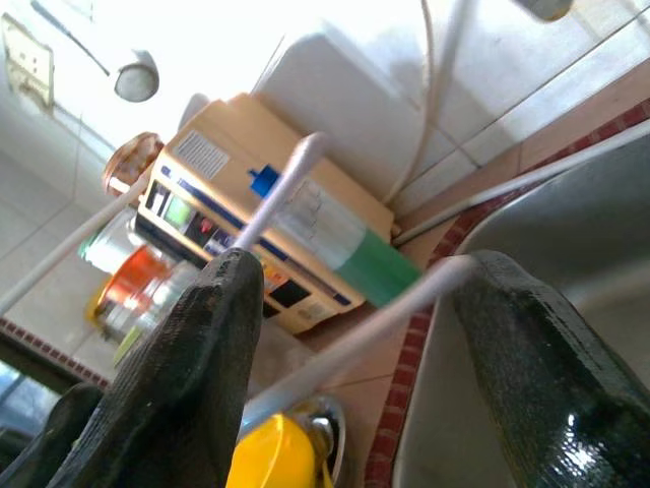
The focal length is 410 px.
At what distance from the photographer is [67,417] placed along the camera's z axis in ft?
0.46

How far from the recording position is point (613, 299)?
388 millimetres

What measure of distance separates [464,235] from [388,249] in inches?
3.34

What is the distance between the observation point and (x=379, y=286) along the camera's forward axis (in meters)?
0.40

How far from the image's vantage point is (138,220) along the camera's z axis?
1.723 ft

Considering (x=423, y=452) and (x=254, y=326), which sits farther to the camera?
(x=423, y=452)

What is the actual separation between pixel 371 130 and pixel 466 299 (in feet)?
1.43

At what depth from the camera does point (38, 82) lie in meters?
0.70

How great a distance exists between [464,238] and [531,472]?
1.228 ft

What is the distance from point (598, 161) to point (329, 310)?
304 mm

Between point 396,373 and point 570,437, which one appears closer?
point 570,437

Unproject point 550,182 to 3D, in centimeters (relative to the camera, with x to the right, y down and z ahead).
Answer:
(19.9, -4.9, 35.4)

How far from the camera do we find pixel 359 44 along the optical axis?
431 mm

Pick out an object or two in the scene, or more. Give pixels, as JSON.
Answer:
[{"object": "white stick", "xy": [356, 329]}]

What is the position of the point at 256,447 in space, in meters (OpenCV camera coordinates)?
(-0.064, 0.196, 0.375)

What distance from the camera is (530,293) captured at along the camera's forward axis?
2.88 inches

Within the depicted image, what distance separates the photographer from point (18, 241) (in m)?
0.87

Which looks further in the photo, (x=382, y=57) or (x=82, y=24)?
(x=82, y=24)
